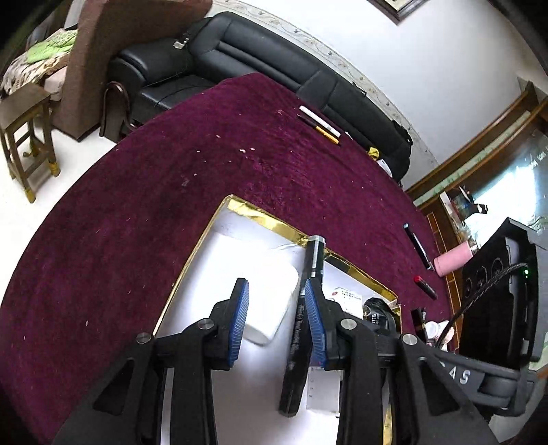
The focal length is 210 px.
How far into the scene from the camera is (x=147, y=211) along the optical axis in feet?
0.437

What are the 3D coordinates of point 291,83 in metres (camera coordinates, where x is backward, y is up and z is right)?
(-1.028, 0.892, 0.101)

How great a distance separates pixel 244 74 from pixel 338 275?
4.048ft

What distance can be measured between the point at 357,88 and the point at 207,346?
156.9 cm

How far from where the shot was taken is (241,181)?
0.207 meters

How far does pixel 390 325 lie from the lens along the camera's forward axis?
172 millimetres

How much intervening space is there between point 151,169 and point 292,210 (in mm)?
151

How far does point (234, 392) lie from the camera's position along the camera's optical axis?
0.356 feet

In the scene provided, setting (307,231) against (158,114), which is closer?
(307,231)

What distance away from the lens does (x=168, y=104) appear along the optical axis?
0.708 m

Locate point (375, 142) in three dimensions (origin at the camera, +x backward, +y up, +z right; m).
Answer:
(-1.271, 0.633, 0.710)

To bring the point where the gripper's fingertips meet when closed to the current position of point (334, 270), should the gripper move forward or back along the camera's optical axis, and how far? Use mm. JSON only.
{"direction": "forward", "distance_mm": 46}

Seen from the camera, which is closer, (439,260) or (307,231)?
(307,231)

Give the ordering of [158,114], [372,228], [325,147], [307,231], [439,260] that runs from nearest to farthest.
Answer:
[307,231], [372,228], [325,147], [439,260], [158,114]

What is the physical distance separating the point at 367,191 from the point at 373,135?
1.128m

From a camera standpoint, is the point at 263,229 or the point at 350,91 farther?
the point at 350,91

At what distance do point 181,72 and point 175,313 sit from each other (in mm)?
1224

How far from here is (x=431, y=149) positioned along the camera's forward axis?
4.457ft

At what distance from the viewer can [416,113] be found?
1.178 m

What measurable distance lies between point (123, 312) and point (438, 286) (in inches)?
27.21

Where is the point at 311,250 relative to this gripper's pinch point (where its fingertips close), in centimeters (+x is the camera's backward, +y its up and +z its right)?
(-2.6, 2.1, 2.8)

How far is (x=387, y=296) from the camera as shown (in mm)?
198

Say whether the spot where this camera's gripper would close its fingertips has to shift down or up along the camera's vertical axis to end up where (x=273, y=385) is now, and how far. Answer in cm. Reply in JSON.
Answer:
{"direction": "down", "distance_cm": 7.8}

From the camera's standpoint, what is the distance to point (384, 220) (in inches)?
15.32

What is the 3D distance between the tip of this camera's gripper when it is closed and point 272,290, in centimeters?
1.5

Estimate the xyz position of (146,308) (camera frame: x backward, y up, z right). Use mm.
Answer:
(-104, -46, -78)

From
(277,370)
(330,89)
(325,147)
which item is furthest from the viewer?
(330,89)
